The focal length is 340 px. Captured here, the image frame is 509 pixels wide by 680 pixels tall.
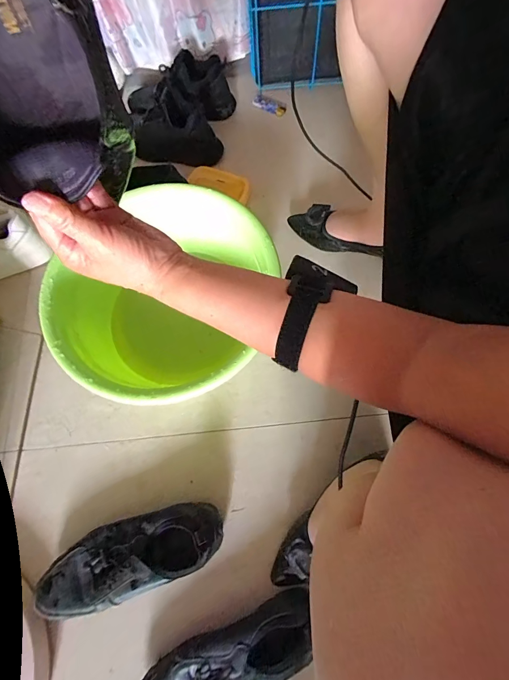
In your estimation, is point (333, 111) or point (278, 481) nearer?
point (278, 481)

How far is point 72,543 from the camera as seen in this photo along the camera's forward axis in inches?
20.03

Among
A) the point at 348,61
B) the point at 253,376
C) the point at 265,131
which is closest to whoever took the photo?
the point at 348,61

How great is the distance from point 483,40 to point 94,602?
772mm

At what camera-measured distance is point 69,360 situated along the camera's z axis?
465mm

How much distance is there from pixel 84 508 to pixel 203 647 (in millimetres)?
259

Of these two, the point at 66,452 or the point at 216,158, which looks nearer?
the point at 66,452

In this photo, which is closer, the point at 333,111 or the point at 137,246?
the point at 137,246

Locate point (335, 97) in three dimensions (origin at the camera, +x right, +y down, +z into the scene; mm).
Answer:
(193, -572, 798)

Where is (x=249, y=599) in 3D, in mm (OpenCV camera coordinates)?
(-7, 364, 473)

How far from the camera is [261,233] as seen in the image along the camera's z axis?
51.1 cm

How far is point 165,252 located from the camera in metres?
0.281

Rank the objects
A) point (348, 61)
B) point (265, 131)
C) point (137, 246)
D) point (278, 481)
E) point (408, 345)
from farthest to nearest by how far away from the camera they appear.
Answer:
1. point (265, 131)
2. point (278, 481)
3. point (348, 61)
4. point (137, 246)
5. point (408, 345)

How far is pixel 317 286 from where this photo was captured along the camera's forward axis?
276 mm

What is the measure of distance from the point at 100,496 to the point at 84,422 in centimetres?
12.9

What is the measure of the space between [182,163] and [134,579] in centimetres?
79.7

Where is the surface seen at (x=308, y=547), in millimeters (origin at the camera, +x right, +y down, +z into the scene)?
(72, 277, 451)

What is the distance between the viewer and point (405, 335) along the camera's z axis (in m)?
0.242

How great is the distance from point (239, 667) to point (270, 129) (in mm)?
1019

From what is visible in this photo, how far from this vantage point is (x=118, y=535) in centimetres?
49.1

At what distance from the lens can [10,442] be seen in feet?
1.913

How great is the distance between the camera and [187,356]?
0.587m

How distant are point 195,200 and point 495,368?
511 millimetres
